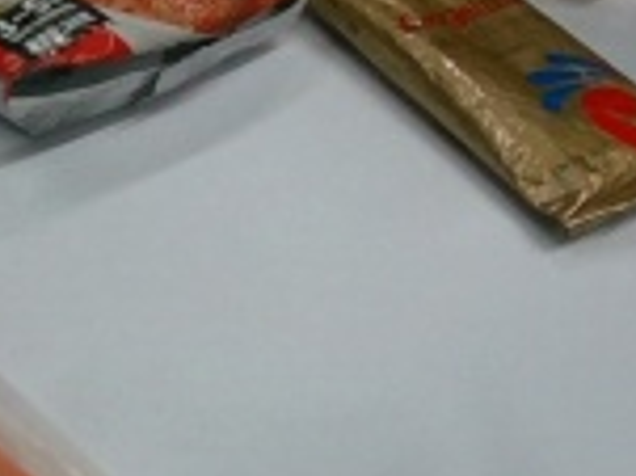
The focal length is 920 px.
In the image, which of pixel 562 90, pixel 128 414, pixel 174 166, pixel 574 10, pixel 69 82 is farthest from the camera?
pixel 574 10

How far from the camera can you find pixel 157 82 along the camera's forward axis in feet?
0.97

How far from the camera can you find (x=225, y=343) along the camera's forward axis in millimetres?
241

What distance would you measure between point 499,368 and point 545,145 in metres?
0.09

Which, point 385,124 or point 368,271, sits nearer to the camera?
point 368,271

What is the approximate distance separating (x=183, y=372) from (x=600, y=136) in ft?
0.57

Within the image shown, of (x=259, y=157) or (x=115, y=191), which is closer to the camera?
(x=115, y=191)

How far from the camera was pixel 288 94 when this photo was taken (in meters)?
0.34

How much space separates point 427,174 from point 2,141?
5.59 inches

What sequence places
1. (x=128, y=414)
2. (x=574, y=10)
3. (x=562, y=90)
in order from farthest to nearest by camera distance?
1. (x=574, y=10)
2. (x=562, y=90)
3. (x=128, y=414)

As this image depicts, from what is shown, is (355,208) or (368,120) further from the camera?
(368,120)

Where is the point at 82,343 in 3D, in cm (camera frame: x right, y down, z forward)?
(-5.9, 2.6, 22.9)

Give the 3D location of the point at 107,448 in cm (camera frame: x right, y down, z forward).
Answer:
(-4.8, 4.7, 20.9)

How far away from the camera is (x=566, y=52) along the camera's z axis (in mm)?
352

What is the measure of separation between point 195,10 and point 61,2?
46mm

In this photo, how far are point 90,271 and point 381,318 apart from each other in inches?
3.19

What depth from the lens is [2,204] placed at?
0.26m

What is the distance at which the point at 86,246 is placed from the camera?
25.5cm

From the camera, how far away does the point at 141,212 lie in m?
0.27

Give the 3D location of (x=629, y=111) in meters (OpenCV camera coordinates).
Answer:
(0.112, -0.046, 0.332)

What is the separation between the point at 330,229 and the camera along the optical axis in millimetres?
284

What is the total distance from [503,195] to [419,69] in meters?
0.06

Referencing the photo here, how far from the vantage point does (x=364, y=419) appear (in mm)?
232
